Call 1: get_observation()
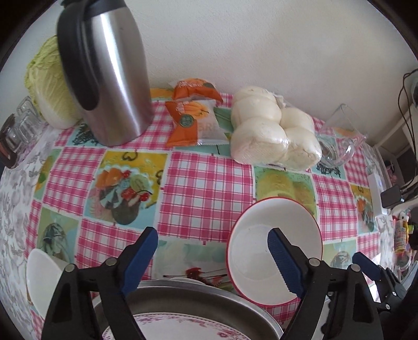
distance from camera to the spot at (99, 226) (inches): 7.0
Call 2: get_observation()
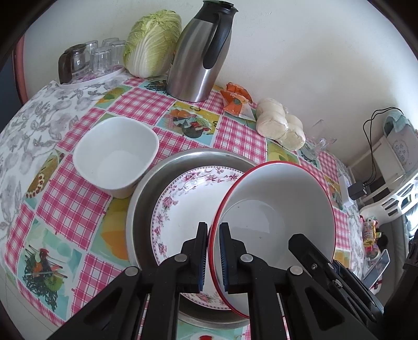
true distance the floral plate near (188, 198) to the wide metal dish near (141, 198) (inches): 2.5
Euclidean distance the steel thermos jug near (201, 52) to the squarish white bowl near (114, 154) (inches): 10.7
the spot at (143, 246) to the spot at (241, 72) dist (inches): 21.9
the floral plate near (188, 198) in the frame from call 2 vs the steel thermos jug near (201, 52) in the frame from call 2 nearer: floral plate
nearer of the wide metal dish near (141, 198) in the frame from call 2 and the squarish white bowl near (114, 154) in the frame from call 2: wide metal dish
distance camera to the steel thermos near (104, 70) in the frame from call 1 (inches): 4.7
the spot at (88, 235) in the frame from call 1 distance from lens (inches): 6.7
